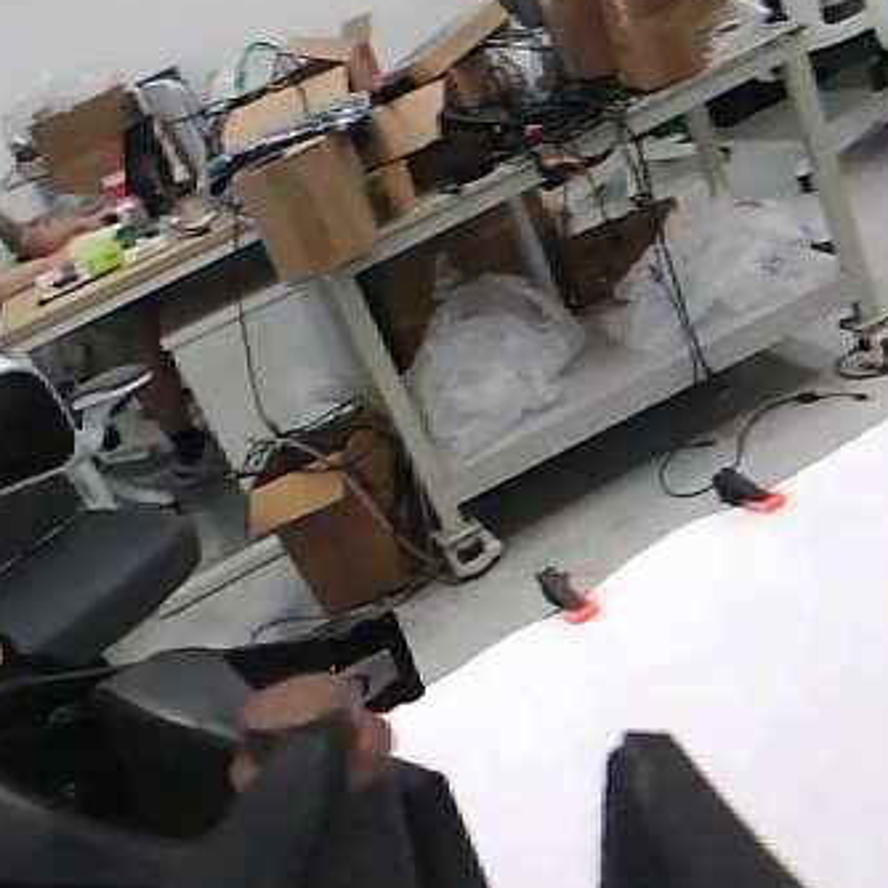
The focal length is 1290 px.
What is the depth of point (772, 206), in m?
3.058
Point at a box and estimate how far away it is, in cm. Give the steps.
Location: (307, 198)
Opposite edges: (287, 153), (338, 265)
Apparent size = sqrt((338 - 287)**2 + (265 - 153)**2) = 123 px
Physical size ~ 22.3 cm
Depth = focal length * physical size / apparent size = 1290 * 22.3 / 123 = 233.9 cm
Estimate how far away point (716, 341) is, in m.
2.836
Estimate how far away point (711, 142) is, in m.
3.323
